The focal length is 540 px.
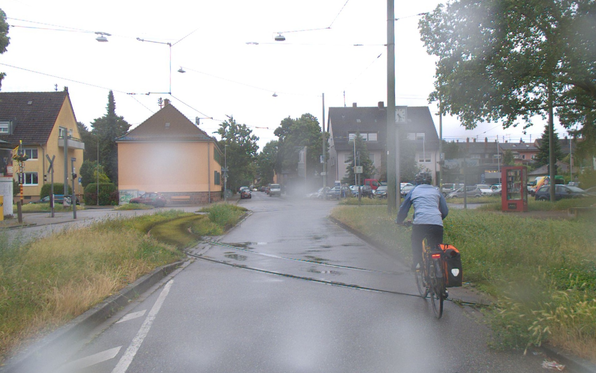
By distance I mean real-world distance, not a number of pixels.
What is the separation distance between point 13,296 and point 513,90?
94.9 feet

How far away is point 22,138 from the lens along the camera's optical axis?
205 feet

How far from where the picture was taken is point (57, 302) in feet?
20.3

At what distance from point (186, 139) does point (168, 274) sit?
170 feet

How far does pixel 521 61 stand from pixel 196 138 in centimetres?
4170

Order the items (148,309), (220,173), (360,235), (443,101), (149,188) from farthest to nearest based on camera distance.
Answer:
(220,173) → (149,188) → (443,101) → (360,235) → (148,309)

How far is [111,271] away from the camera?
26.3 feet

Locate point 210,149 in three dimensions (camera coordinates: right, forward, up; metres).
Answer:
(-9.72, 60.15, 3.95)

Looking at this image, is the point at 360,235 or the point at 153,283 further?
the point at 360,235

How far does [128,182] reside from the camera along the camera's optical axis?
195ft

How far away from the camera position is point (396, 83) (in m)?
19.4

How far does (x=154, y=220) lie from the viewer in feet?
82.3

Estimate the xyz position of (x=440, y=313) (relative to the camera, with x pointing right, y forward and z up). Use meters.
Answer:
(1.56, 5.93, -1.32)

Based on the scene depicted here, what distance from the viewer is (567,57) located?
22.9m

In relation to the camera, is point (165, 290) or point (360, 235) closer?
point (165, 290)

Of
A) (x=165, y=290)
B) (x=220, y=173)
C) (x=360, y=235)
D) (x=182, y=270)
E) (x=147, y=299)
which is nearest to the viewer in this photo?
(x=147, y=299)

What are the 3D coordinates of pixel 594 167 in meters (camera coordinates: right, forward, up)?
(41.48, 75.50, 2.58)

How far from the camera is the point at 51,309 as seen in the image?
5964mm

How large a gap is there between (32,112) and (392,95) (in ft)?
193

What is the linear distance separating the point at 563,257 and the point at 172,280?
6.39 m

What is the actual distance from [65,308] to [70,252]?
3.22 meters

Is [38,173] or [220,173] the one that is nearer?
[38,173]

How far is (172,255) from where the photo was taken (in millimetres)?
11691
